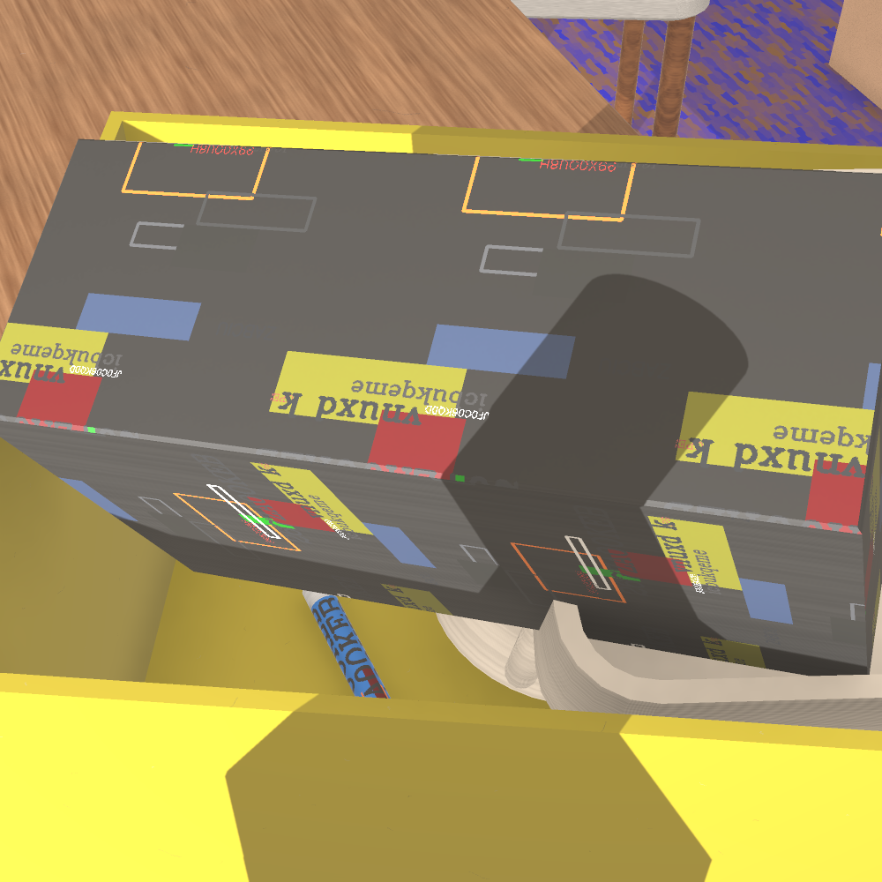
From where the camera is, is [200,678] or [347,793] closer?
[347,793]

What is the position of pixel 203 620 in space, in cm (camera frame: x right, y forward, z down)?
(-8.5, 48.6, 6.4)

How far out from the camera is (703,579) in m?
0.258

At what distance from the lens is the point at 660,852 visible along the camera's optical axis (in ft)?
0.995

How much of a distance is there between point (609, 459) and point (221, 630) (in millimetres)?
281

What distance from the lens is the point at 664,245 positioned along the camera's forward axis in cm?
24.4

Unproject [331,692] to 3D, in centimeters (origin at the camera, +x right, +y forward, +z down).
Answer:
(-3.8, 46.6, 8.6)

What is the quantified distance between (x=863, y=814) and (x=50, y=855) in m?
0.188

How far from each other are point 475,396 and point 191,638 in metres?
0.267

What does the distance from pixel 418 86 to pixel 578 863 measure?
0.502 metres

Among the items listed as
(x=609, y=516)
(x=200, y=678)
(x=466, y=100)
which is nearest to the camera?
(x=609, y=516)

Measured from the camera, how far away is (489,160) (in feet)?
0.862

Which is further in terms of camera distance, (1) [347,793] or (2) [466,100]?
(2) [466,100]

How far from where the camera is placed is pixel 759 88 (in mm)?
2097

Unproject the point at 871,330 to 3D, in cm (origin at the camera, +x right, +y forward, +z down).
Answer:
(7.2, 22.6, -1.8)

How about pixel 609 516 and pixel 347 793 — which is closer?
pixel 609 516

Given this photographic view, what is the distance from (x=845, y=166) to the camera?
0.398 m

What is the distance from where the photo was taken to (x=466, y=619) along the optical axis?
1.422ft

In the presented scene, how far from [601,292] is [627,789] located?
107 millimetres

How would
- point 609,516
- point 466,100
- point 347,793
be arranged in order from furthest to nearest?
point 466,100 > point 347,793 > point 609,516

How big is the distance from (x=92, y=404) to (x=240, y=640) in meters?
0.227

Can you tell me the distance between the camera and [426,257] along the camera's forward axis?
25.8 centimetres

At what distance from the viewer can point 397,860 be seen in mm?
316
